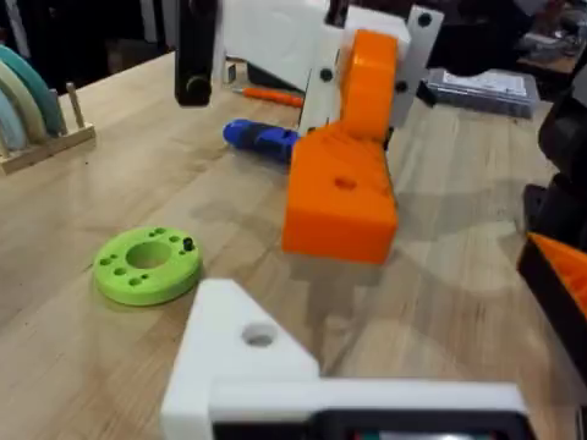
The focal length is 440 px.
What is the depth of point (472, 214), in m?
0.52
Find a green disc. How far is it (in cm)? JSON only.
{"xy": [147, 262], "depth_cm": 40.3}
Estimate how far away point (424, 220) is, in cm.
50.3
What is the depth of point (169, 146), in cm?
59.9
